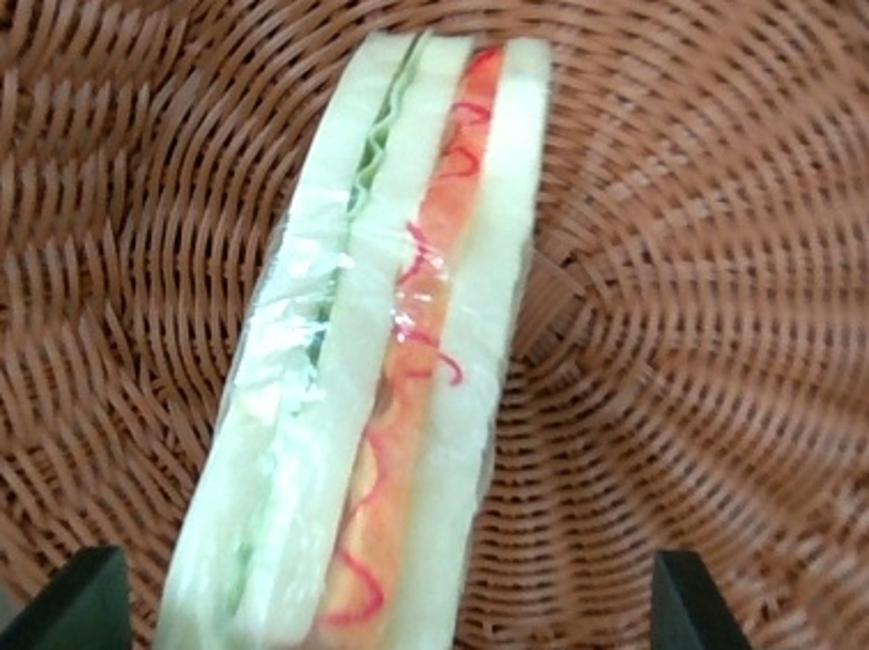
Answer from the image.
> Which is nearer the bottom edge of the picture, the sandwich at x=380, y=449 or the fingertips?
the fingertips
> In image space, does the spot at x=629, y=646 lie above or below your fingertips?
below
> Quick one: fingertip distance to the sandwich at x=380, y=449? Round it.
2 cm
